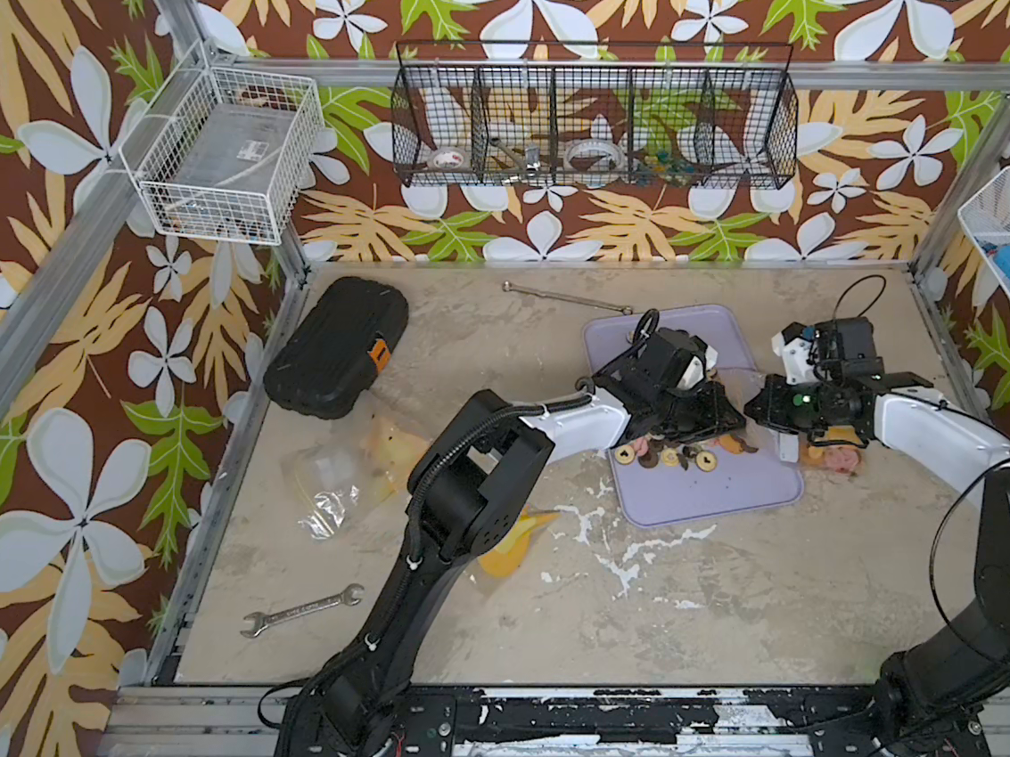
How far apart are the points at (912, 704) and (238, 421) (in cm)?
101.2
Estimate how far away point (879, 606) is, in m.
0.848
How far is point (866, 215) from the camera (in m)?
1.195
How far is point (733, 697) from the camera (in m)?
0.786
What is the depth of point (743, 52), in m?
0.941
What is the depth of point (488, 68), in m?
0.929
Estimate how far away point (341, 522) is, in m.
0.861
